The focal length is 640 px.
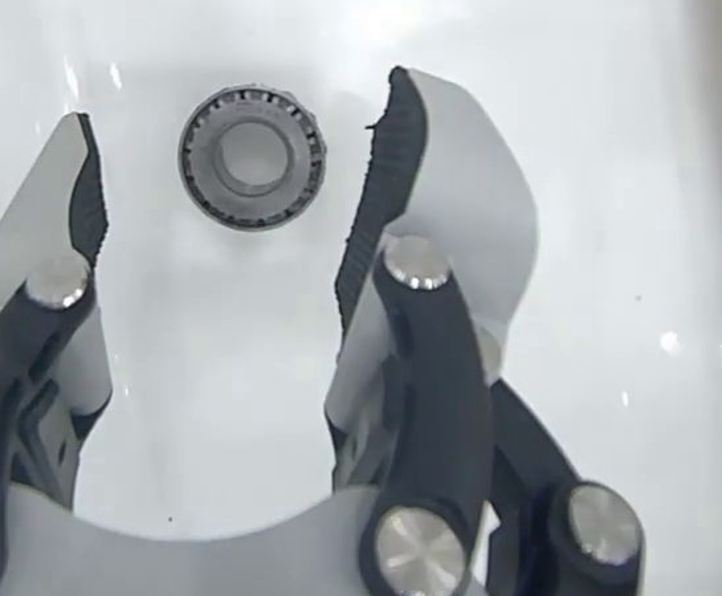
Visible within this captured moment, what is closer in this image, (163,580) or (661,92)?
(163,580)

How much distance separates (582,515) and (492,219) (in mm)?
39

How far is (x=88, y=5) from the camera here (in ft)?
0.506

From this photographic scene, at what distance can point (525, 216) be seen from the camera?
0.100 metres

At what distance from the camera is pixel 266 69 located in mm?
164

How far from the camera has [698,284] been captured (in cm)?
18.9

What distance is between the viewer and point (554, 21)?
16.4cm

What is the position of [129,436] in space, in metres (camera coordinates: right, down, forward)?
(-0.070, 0.043, 0.200)

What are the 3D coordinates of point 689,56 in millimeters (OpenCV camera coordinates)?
(84, -61, 168)

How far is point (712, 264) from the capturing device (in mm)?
187

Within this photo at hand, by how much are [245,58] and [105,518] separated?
0.489 feet

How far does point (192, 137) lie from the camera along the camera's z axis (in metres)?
0.154

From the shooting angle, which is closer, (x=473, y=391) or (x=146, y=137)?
(x=473, y=391)

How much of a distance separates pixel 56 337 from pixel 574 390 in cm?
15.5

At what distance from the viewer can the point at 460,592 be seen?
0.065 metres

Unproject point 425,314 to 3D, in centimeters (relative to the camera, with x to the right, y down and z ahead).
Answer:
(0.8, 0.2, 8.5)

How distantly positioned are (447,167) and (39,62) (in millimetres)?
128

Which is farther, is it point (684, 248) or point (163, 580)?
point (684, 248)

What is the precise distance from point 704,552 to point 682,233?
93 millimetres

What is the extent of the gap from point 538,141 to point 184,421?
0.129 meters

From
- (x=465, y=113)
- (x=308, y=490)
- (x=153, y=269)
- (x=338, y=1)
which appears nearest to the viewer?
(x=465, y=113)

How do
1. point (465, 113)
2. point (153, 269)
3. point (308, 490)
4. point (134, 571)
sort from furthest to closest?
point (308, 490) > point (153, 269) > point (465, 113) > point (134, 571)

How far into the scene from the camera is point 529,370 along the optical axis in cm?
19.7
